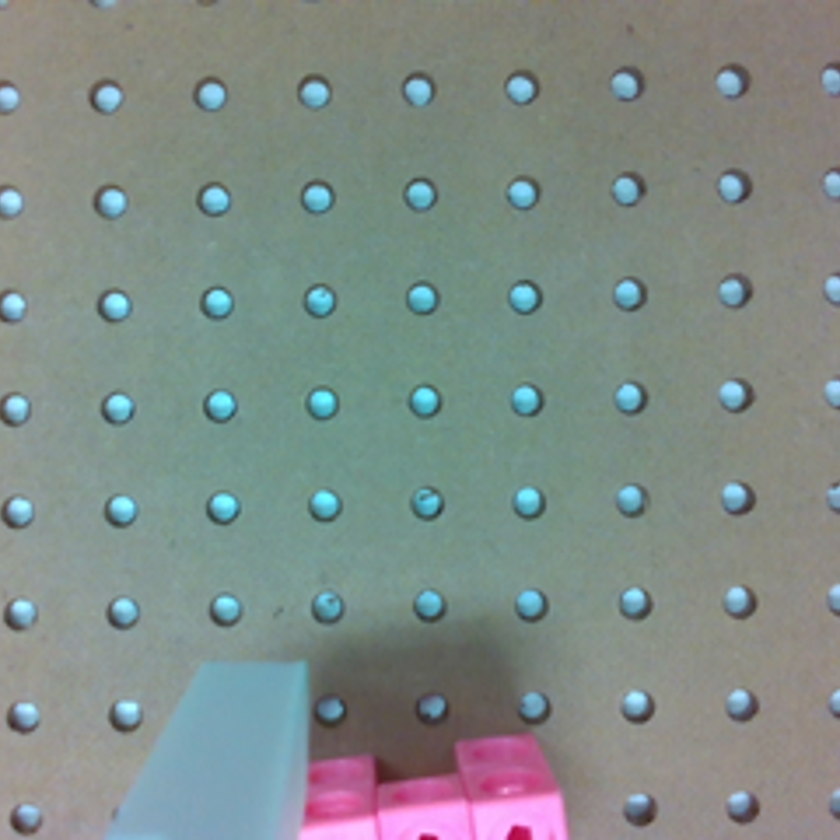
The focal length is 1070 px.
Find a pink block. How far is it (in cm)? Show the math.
Location: (439, 799)
Edge pixels: (379, 806), (467, 806)
Size in the image = 467 - 379 = 88 px
True size ≈ 1.9 cm
Depth = focal length * true size / size in the image = 1070 * 1.9 / 88 = 23.1 cm
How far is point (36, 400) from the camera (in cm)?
26.4
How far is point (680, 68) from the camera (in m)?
0.261
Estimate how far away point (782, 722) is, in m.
0.265
